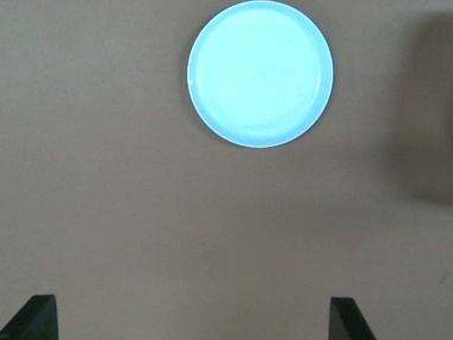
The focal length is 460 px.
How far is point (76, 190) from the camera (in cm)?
62.3
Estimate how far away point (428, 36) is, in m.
0.605
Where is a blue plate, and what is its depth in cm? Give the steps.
Location: (259, 70)
Opposite edges: (259, 0), (259, 147)
Size in pixels = 147 - 0 = 147 px
True size ≈ 18.6 cm
Depth = focal length * true size / size in pixels = 460 * 18.6 / 147 = 58.2 cm
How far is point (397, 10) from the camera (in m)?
0.600
